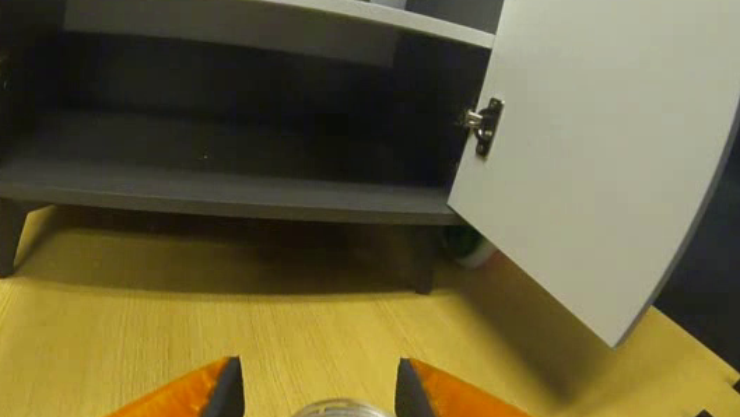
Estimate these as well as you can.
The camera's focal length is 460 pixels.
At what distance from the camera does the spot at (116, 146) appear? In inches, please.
15.6 in
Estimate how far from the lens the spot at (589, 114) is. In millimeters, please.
282 mm
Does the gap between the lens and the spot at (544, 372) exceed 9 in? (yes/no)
yes
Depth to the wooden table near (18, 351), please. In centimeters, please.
26.8 cm
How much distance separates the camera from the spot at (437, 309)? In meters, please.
0.480 m
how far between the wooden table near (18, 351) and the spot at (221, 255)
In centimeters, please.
25.6 cm
